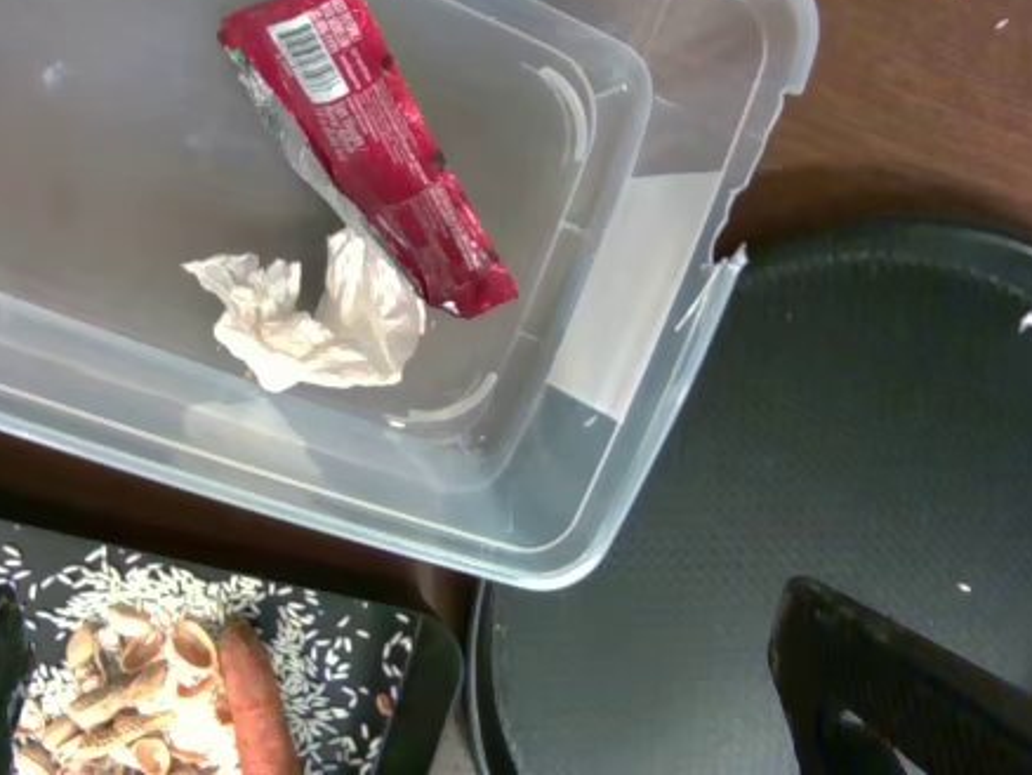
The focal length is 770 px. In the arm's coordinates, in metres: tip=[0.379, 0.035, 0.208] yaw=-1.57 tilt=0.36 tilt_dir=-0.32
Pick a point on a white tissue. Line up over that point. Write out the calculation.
White tissue: pixel (340, 349)
Where the gripper would land: (344, 387)
Error right in the picture ≈ -0.001 m
Error up in the picture ≈ 0.014 m
Picture right, in the arm's axes = (cos(yaw), sin(yaw)) = (cos(-1.57), sin(-1.57)) = (0.001, -1.000)
Picture up, in the arm's axes = (-sin(yaw), cos(yaw)) = (1.000, 0.001)
Move = error right · picture right + error up · picture up = -0.001 · (0.001, -1.000) + 0.014 · (1.000, 0.001) = (0.014, 0.001) m
New position = tip + move = (0.379, 0.035) + (0.014, 0.001) = (0.393, 0.036) m
Distance to move = √(0.014² + 0.001²) = 0.014 m
Lined up to begin with (within 0.02 m)? 0.014 < 0.02, so yes
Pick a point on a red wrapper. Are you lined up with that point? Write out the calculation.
Red wrapper: pixel (307, 48)
Where the gripper would land: (344, 387)
Error right in the picture ≈ -0.012 m
Error up in the picture ≈ 0.120 m
Picture right, in the arm's axes = (cos(yaw), sin(yaw)) = (cos(-1.57), sin(-1.57)) = (0.001, -1.000)
Picture up, in the arm's axes = (-sin(yaw), cos(yaw)) = (1.000, 0.001)
Move = error right · picture right + error up · picture up = -0.012 · (0.001, -1.000) + 0.120 · (1.000, 0.001) = (0.120, 0.012) m
New position = tip + move = (0.379, 0.035) + (0.120, 0.012) = (0.499, 0.047) m
Distance to move = √(0.120² + 0.012²) = 0.121 m
Lined up (within 0.02 m)? 0.121 ≥ 0.02, so no
